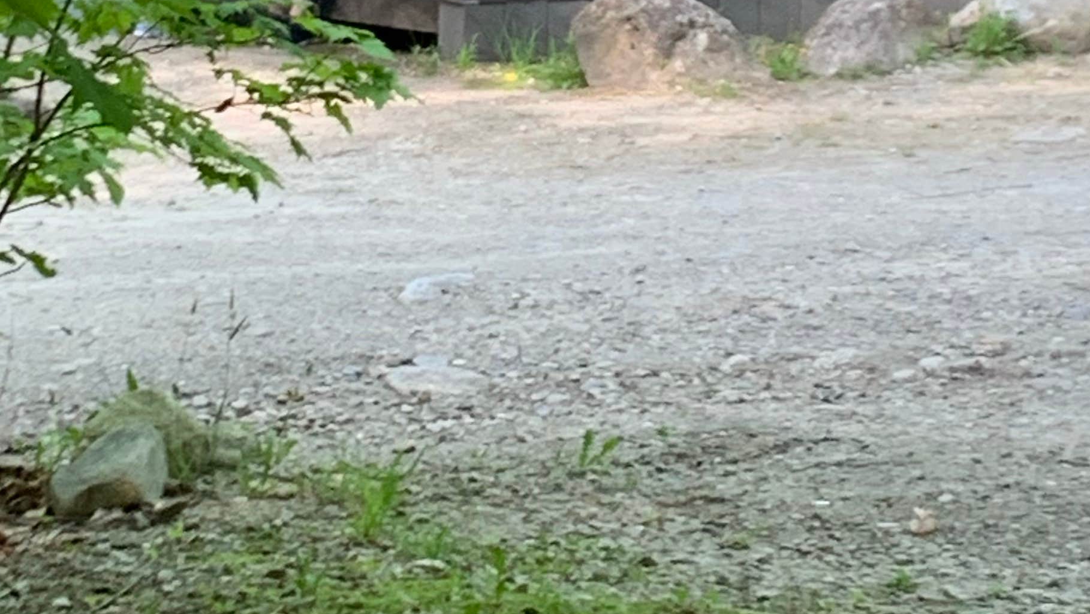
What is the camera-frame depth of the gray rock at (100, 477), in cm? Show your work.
Opposite edges: (49, 480), (168, 480)
Actual span across the line of sight ≈ 30.5 cm
Span in the image = 168 - 49 = 119 px
Focal length ≈ 2250 px
Distance = focal length * actual span / span in the image = 2250 * 30.5 / 119 = 576.7 cm
